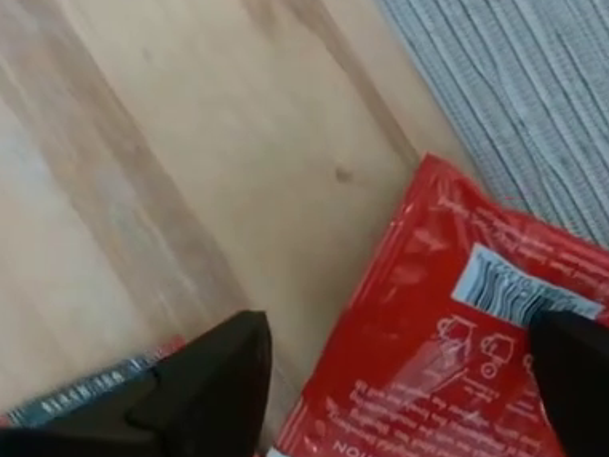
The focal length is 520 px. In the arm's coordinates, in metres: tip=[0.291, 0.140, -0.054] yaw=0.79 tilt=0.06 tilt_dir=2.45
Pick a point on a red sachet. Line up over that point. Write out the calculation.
Red sachet: pixel (417, 438)
Where the gripper would land: (406, 321)
Offset right in the picture ≈ 0.002 m
Offset up in the picture ≈ -0.022 m
Picture right, in the arm's axes = (cos(yaw), sin(yaw)) = (cos(0.79), sin(0.79)) = (0.704, 0.710)
Picture up, in the arm's axes = (-sin(yaw), cos(yaw)) = (-0.710, 0.704)
Move = offset right × picture right + offset up × picture up = 0.002 × (0.704, 0.710) + (-0.022) × (-0.710, 0.704) = (0.017, -0.014) m
New position = tip + move = (0.291, 0.140) + (0.017, -0.014) = (0.308, 0.126) m
Distance to move = √(0.017² + (-0.014)²) = 0.022 m
Lined up before moving (within 0.02 m)? 0.022 ≥ 0.02, so no
